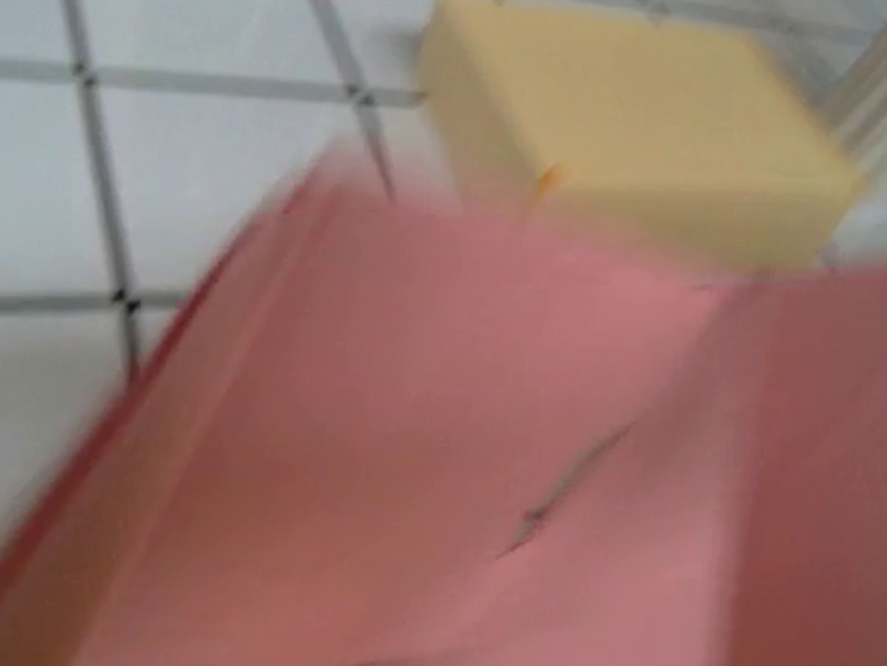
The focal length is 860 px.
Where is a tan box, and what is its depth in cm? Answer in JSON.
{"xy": [667, 128], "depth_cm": 30.9}
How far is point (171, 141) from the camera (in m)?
0.283
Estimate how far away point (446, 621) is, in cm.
21.5
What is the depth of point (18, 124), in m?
0.265
